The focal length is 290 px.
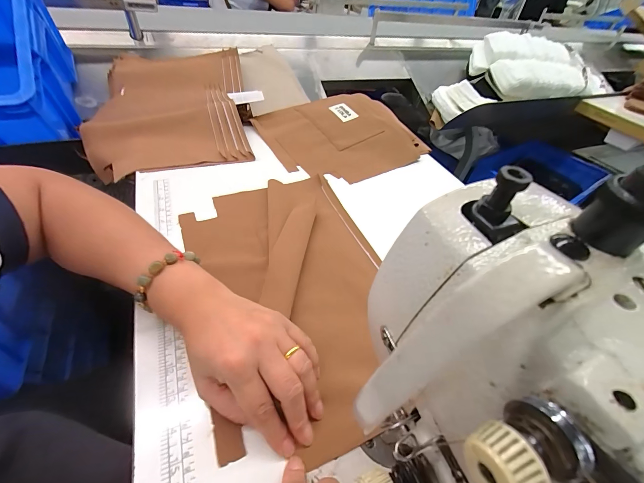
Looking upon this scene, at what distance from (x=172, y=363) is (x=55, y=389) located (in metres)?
0.263

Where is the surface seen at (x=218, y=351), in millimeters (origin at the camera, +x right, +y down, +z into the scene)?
(-78, 83, 215)

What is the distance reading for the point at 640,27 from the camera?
1.400 m

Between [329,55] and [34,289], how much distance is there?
0.994m

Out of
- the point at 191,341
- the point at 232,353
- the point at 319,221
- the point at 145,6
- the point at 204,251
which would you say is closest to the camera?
the point at 232,353

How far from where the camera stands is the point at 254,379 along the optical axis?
218 mm

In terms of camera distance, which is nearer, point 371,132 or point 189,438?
point 189,438

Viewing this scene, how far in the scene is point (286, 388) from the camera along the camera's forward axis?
0.715 feet

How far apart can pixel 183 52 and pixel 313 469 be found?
97.0 centimetres

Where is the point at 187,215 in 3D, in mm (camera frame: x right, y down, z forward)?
(-189, -36, 403)

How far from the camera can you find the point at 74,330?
0.756 metres

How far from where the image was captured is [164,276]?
0.267 meters

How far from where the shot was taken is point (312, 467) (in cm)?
22.5

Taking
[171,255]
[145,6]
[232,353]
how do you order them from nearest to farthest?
1. [232,353]
2. [171,255]
3. [145,6]

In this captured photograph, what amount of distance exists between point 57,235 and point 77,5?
28.73 inches

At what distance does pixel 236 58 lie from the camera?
29.42 inches

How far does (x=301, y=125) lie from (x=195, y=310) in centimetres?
45.1

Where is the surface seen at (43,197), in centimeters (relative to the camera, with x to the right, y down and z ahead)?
(-26.6, -4.2, 27.3)

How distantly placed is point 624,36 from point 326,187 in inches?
76.03

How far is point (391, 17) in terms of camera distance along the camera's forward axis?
943mm

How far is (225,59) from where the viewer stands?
0.738 meters

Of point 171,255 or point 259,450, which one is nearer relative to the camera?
point 259,450

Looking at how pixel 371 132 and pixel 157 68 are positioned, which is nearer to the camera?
pixel 371 132
